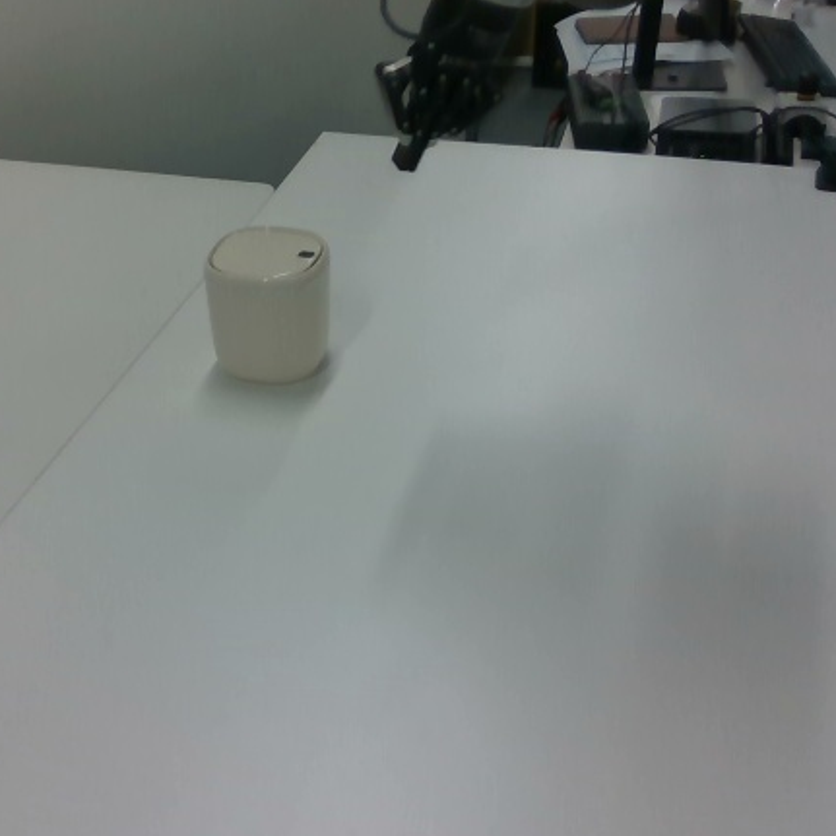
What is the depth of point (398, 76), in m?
1.04
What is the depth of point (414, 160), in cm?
111.0
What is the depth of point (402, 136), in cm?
109.7
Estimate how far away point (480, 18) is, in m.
0.98
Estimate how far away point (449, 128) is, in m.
1.09
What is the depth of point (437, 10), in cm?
100.3
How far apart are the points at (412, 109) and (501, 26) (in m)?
0.12
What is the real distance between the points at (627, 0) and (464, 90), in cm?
21.2
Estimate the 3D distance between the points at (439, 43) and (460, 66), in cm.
4.2
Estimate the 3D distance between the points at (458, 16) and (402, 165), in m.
0.16
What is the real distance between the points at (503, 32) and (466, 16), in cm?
3.7
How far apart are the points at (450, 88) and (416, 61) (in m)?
0.05
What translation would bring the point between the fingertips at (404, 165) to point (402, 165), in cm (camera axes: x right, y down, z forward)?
-0.3, 0.3, -1.0
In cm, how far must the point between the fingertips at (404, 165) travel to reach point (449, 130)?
5.4
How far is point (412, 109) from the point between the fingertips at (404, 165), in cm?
5.7
